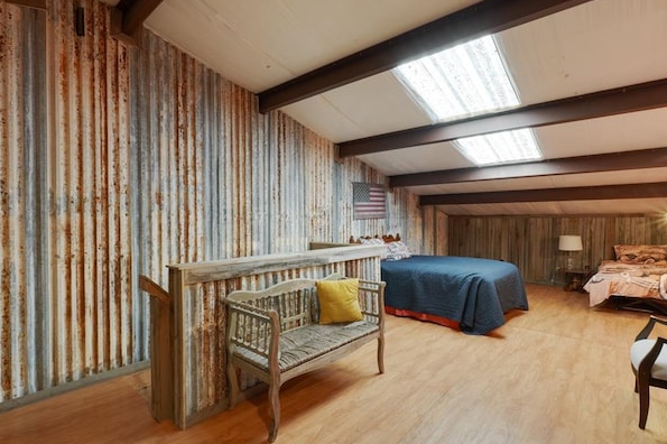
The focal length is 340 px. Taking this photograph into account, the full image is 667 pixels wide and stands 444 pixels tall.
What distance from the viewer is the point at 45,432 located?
2.05 meters

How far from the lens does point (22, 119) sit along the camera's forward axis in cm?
236

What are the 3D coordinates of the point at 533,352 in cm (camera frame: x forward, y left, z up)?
(324, -194, -127)

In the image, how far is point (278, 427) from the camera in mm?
2032

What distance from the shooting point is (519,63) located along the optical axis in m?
2.71

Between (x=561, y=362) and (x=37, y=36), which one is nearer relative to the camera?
(x=37, y=36)

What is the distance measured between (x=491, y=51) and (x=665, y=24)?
3.36 feet

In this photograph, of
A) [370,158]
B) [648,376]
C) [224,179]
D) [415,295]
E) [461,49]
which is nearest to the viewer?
[648,376]

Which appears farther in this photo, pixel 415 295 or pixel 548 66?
pixel 415 295

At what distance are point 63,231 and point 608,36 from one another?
13.6ft

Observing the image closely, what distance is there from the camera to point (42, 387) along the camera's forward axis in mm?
2428

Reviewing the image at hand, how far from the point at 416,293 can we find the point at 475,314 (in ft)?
2.58

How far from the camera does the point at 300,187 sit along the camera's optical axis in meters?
4.48

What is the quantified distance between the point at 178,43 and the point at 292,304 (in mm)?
2628

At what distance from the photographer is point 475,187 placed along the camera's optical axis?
6190mm

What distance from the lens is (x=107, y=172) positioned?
277cm

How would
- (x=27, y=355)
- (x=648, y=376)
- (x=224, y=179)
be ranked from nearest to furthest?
(x=648, y=376) → (x=27, y=355) → (x=224, y=179)

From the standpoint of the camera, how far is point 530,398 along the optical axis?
7.91 feet

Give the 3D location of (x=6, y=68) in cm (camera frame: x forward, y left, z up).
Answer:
(230, 224, 105)

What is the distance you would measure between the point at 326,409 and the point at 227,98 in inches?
124

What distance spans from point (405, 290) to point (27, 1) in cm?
451

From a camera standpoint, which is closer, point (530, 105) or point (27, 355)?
point (27, 355)

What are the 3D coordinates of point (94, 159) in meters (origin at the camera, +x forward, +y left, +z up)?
(2.70, 1.92, 0.50)
